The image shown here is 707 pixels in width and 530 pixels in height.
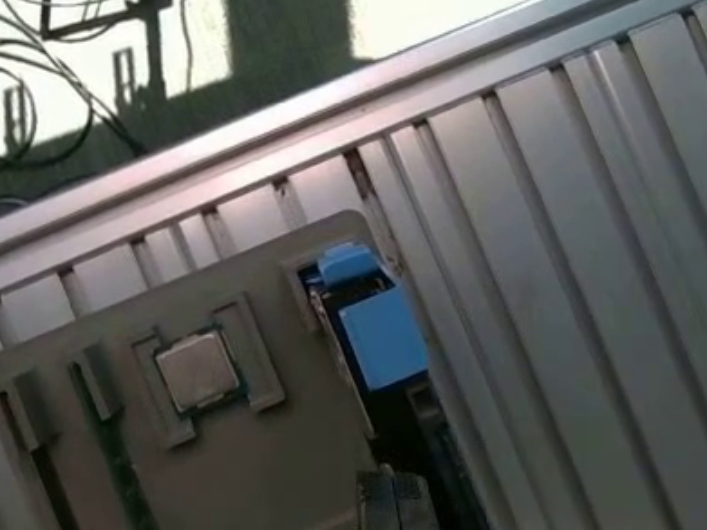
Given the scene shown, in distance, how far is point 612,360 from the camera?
1.256 feet

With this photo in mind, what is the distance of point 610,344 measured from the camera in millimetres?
383

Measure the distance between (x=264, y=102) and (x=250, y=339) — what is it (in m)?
0.920

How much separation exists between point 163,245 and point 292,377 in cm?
9.5

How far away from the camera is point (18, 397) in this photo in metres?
0.336

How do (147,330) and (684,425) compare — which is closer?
(147,330)

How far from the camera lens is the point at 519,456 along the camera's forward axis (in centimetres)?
38.0

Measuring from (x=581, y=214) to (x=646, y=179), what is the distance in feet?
0.134

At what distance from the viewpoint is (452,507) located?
219 millimetres

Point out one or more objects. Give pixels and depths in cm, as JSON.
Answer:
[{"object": "disk", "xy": [378, 328], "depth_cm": 21.6}, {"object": "grey holder plate", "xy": [235, 480], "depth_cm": 36.2}, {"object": "ribbed alu table", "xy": [630, 255], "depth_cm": 38.3}, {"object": "cpu chip", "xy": [194, 366], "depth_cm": 35.0}]

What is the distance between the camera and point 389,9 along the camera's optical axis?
4.013 feet

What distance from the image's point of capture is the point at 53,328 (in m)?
0.366

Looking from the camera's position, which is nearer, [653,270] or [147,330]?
[147,330]

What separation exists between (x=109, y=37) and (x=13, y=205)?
1.077 ft

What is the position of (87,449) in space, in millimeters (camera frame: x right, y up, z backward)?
(-132, -92, -357)

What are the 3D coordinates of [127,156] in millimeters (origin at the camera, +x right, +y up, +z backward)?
(-384, 185, -1200)

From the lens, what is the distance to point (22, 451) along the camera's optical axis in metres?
0.339
